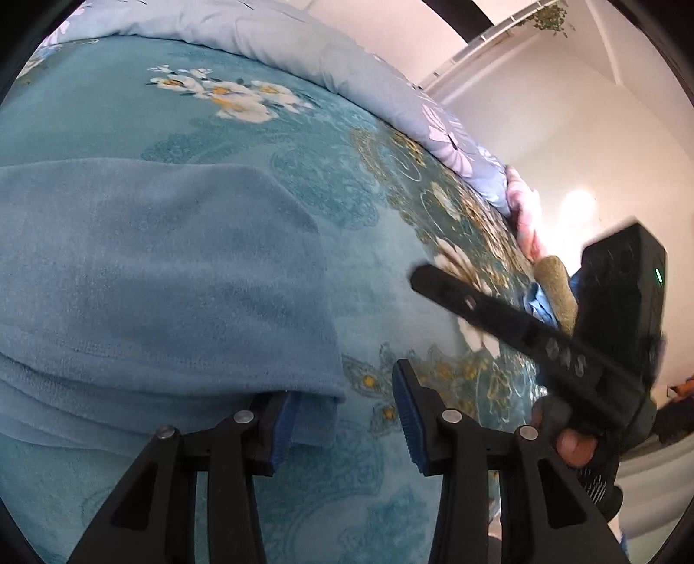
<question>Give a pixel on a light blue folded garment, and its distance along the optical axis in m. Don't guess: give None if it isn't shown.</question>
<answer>(173, 269), 0.085 metres</answer>
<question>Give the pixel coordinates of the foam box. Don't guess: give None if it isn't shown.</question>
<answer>None</answer>
